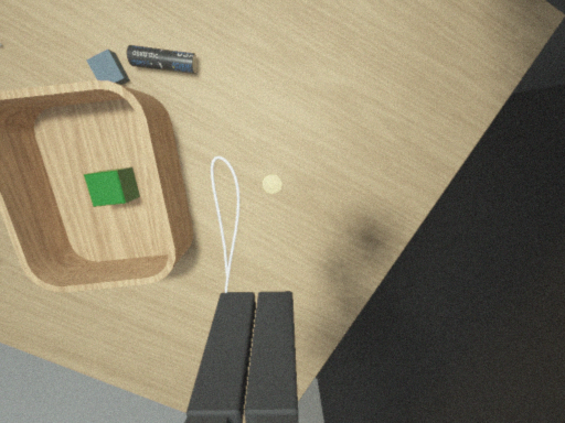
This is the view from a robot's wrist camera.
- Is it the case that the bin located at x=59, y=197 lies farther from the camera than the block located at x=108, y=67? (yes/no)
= yes
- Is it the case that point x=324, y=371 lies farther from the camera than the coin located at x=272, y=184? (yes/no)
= yes
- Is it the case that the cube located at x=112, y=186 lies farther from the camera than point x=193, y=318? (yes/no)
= no
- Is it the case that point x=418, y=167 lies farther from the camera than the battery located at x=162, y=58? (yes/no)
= yes
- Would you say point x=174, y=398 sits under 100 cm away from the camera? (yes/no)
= yes
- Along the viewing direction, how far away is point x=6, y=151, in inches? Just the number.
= 12
